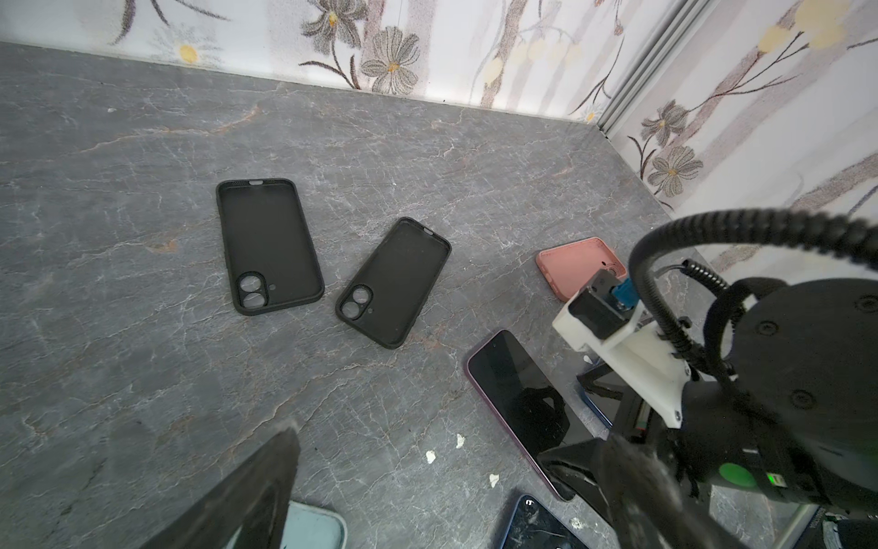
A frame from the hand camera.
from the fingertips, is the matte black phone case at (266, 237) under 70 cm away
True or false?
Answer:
true
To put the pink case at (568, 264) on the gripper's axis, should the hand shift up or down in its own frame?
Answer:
down
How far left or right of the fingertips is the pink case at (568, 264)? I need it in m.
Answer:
right 0.180 m
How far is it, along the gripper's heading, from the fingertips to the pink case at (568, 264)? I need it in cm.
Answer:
~34.2 cm
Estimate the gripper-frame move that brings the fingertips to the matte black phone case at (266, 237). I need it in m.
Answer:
left 0.180 m, down 0.022 m, forward 0.231 m
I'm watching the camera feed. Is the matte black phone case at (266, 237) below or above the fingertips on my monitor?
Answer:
above
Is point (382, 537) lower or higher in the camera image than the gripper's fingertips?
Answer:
lower
